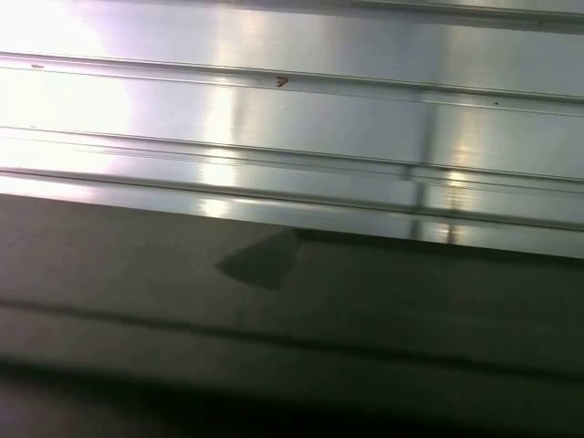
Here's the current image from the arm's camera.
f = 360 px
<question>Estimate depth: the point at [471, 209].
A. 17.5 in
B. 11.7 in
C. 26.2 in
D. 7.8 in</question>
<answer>D</answer>
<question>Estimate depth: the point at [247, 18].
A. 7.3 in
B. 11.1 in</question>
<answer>A</answer>
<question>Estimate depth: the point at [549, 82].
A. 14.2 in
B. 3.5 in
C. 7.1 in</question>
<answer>C</answer>
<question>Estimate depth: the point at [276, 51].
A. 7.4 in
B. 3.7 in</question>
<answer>A</answer>
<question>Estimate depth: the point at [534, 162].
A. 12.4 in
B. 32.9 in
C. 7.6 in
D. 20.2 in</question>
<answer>C</answer>
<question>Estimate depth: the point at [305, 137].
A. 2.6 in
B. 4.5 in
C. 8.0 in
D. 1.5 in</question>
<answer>C</answer>
